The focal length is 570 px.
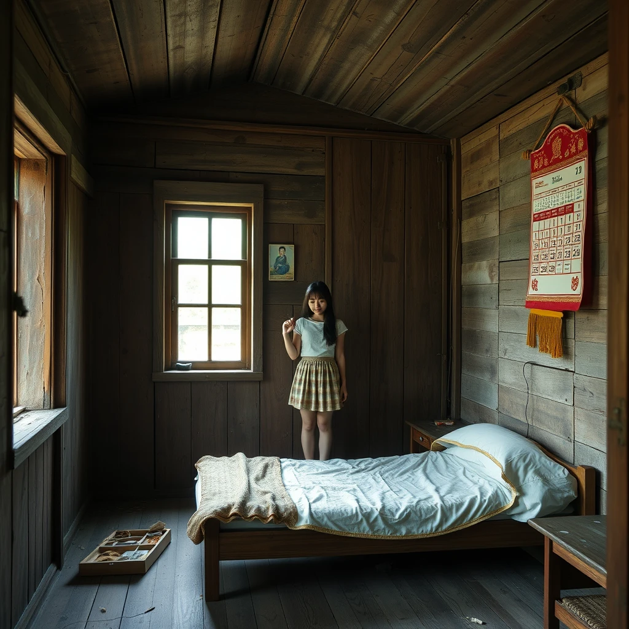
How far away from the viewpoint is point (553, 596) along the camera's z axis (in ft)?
7.88

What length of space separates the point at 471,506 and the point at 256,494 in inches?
43.5

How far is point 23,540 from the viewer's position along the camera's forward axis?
94.6 inches

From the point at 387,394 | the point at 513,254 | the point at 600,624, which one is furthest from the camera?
the point at 387,394

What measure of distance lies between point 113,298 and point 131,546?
172 centimetres

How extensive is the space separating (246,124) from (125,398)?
2171 mm

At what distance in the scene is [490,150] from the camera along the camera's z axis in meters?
3.94

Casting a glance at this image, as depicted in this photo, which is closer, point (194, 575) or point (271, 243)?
point (194, 575)

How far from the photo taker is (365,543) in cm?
281

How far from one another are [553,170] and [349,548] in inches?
90.1

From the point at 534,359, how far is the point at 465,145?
182cm

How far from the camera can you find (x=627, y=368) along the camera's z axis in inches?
47.0

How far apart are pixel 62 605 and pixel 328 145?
3.37 metres

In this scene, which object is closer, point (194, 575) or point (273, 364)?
point (194, 575)

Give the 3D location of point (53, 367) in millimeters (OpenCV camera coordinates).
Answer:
(-1363, 277, 2969)

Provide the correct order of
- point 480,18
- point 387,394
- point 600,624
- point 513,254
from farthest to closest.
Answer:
point 387,394 → point 513,254 → point 480,18 → point 600,624

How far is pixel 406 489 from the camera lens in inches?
122

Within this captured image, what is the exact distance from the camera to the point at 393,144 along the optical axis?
4418mm

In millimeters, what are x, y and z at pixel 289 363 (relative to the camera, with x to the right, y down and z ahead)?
(-187, 372, 4281)

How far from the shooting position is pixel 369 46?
3.35 metres

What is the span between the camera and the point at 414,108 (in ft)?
13.3

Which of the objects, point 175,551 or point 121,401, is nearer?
point 175,551

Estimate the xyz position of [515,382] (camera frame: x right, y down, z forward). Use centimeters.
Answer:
(127, 43, 360)
